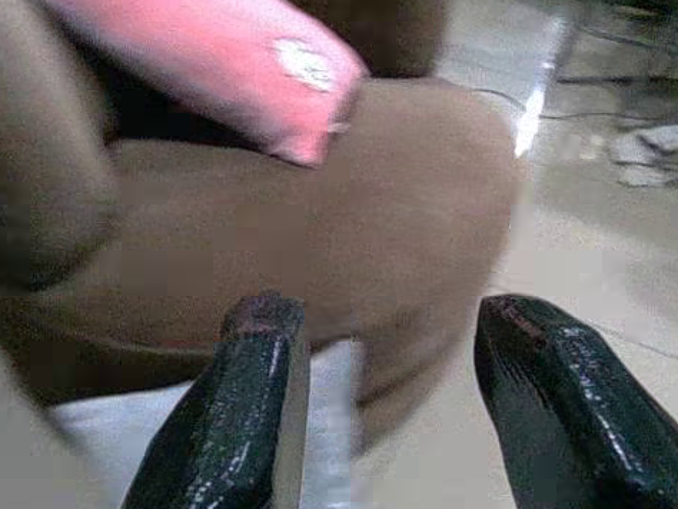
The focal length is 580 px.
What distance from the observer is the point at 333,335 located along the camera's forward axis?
56.6cm

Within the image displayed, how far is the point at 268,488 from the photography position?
0.197ft

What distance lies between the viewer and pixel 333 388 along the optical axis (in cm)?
53.8

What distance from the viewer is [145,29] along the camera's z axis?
0.634 meters

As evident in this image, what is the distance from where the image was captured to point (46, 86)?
0.523 metres

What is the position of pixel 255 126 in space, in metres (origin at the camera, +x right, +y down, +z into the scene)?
(-0.097, -0.147, 0.678)

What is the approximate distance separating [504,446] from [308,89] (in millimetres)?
630

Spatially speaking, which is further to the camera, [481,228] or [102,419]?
[481,228]

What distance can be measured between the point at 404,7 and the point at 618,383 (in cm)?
95.8

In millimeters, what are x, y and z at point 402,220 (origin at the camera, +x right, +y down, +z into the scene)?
(70, -37, 648)

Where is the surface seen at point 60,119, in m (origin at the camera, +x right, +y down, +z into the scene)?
(-0.247, -0.120, 0.525)

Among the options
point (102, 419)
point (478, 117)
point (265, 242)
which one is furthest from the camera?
point (478, 117)

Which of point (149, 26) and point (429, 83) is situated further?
point (429, 83)

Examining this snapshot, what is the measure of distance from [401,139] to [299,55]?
0.564ft

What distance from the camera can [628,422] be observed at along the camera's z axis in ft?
0.203

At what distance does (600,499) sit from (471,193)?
696 millimetres

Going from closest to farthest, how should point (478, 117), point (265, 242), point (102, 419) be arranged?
1. point (102, 419)
2. point (265, 242)
3. point (478, 117)

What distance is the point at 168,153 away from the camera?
28.82 inches

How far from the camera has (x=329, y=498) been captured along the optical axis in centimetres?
52.8

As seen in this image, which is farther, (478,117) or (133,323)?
(478,117)

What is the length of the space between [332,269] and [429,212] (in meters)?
0.157

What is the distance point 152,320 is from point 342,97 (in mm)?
370

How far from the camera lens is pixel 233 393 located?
0.066 meters
